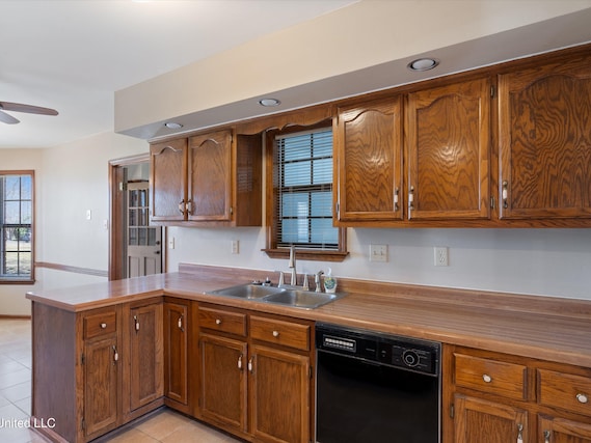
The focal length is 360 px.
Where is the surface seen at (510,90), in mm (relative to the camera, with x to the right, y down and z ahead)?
(1020, -621, 1678)

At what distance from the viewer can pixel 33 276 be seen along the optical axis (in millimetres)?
5338

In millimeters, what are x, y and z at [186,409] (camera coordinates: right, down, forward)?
(-767, 1322, 2506)

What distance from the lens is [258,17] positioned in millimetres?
1939

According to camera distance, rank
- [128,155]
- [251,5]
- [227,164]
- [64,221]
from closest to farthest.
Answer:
[251,5], [227,164], [128,155], [64,221]

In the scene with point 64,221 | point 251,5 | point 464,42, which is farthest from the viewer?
point 64,221

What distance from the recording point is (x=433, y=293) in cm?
216

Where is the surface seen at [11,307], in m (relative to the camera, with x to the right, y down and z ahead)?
(-4.24, 1.29, 5.34)

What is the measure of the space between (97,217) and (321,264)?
3.38 m

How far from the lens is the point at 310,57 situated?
6.45 feet

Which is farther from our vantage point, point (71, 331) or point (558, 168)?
point (71, 331)

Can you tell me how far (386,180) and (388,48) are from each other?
0.68m

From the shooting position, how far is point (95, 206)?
15.1 feet

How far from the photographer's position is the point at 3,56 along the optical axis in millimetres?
2376

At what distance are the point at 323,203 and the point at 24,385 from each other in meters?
3.10

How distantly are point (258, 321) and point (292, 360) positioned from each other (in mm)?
308

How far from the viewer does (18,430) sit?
247 centimetres

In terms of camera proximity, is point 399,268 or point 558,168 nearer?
point 558,168

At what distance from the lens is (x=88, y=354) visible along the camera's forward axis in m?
2.19

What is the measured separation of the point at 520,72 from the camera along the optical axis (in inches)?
65.4

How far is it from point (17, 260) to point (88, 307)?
447cm

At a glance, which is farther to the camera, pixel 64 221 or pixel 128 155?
pixel 64 221

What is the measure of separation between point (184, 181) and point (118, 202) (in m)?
1.90
